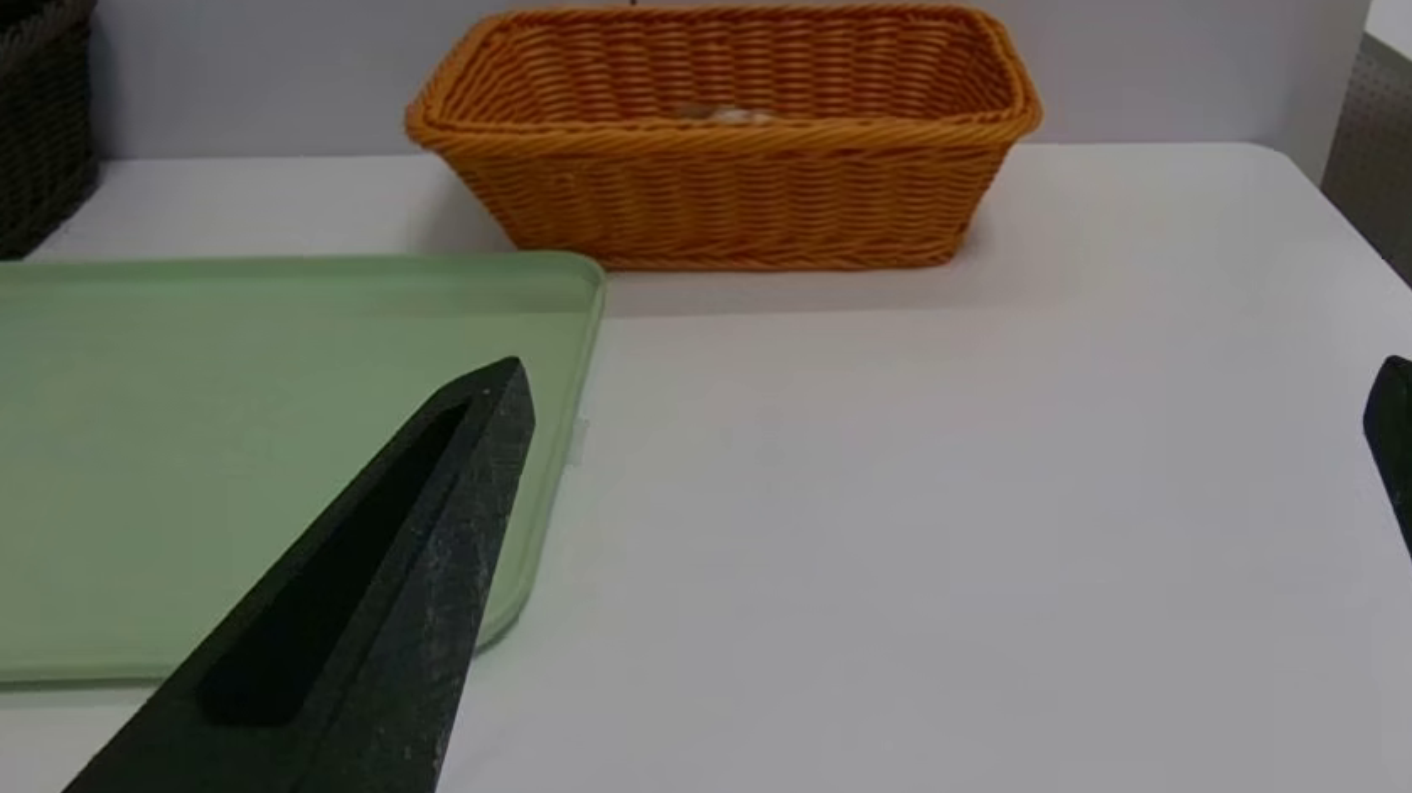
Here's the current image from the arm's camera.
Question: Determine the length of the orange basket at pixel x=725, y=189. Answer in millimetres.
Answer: 268 millimetres

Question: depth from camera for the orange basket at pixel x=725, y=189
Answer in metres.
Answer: 0.506 metres

